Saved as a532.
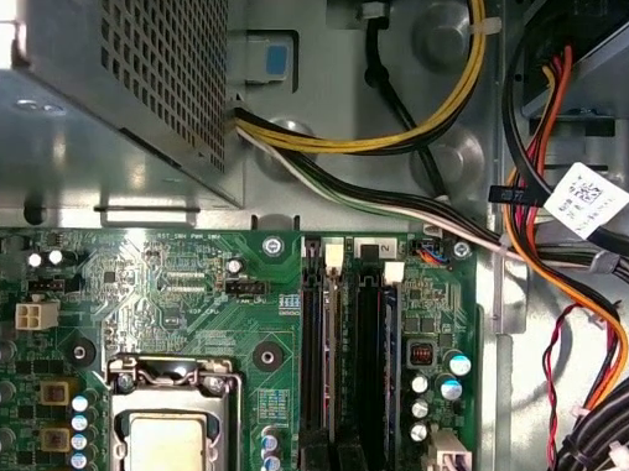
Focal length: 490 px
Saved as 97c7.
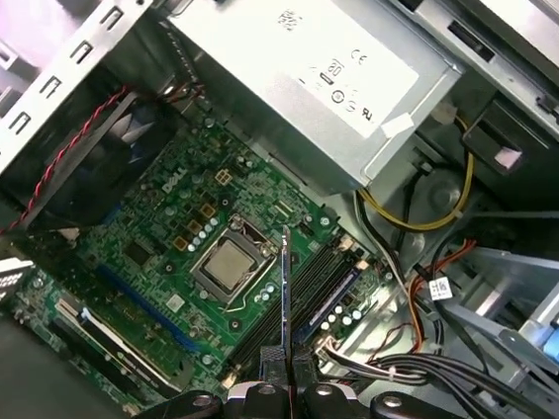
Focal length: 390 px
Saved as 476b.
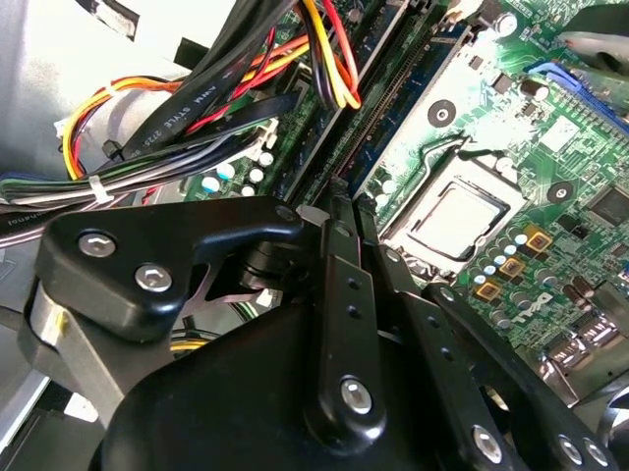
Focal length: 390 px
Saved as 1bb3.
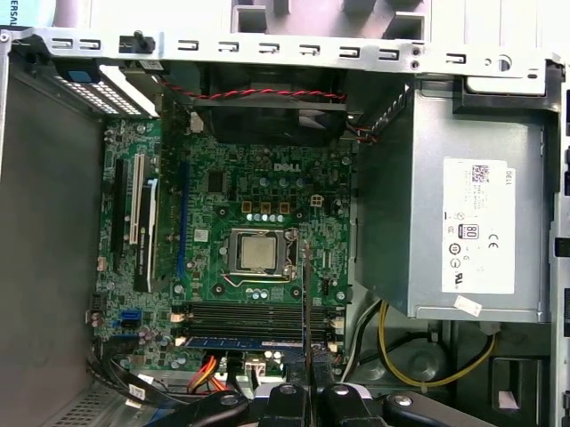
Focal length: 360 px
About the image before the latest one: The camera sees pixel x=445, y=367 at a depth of 79 millimetres.
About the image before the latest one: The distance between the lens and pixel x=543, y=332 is 238 millimetres.
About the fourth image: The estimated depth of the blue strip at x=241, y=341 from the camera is 326 millimetres.
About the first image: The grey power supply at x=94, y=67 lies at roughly 68 millimetres from the camera.
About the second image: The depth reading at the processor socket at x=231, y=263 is 332 millimetres.
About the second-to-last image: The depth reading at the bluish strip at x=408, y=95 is 156 millimetres.
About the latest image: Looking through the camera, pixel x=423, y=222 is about 205 millimetres away.
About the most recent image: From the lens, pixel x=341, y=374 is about 336 millimetres away.
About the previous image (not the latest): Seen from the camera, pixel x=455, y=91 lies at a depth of 159 millimetres.
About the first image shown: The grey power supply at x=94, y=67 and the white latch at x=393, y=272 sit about 125 millimetres from each other.
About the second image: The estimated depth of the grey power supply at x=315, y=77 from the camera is 201 millimetres.
